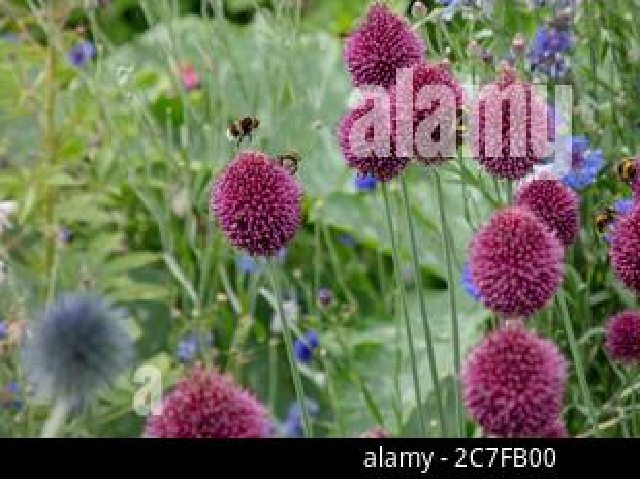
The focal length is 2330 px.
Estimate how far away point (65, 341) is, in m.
0.789
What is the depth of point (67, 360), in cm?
78.6
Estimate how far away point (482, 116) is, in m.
0.843
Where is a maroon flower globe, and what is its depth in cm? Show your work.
Pixel: (209, 409)
Edges: (147, 420), (265, 409)
Span in the image = √((265 - 147)² + (420 - 409)²) = 119 px
Actual span ≈ 3.5 cm
Distance from the camera = focal length · actual span / span in the image = 2330 · 3.5 / 119 = 68.5 cm
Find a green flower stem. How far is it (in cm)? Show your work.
Pixel: (290, 347)
Edges: (269, 259), (308, 436)
Span in the image = √((308 - 269)² + (436 - 259)²) = 181 px
Actual span ≈ 6.5 cm
Distance from the camera = focal length · actual span / span in the image = 2330 · 6.5 / 181 = 83.7 cm
